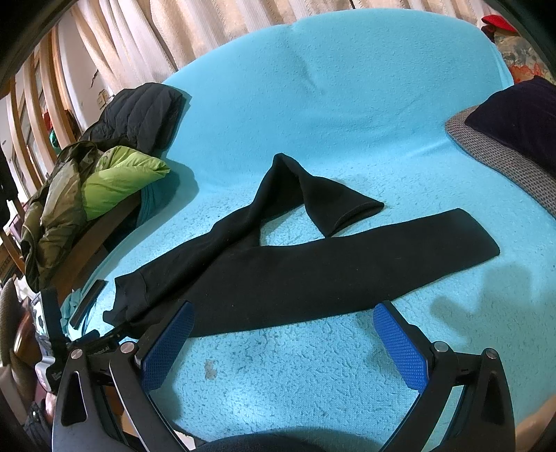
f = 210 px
am i right that the spot at (311, 232) is further from camera than the spot at (410, 265)
A) No
B) Yes
B

the depth at the spot at (269, 107)?
A) 52.0 cm
B) 104.0 cm
A

From where this photo was taken, how far away is the spot at (334, 346)?
A) 63.7 cm
B) 17.2 cm
C) 122.4 cm
D) 33.1 cm
B

From the camera, how far is the spot at (357, 203)?
A) 31.8 cm
B) 69.9 cm
C) 337.3 cm
D) 153.5 cm
A

Determine the distance from the spot at (357, 203) to the spot at (329, 172).
A) 29.2 cm
B) 20.4 cm
B

Of the two, the spot at (132, 346) and the spot at (329, 172), which is closest to the camera?
A) the spot at (329, 172)
B) the spot at (132, 346)
B

If I drew a straight line from the spot at (311, 232) to the spot at (132, 346), how long would it be?
A) 60.5 cm
B) 13.2 cm
C) 6.1 cm
D) 28.2 cm
D

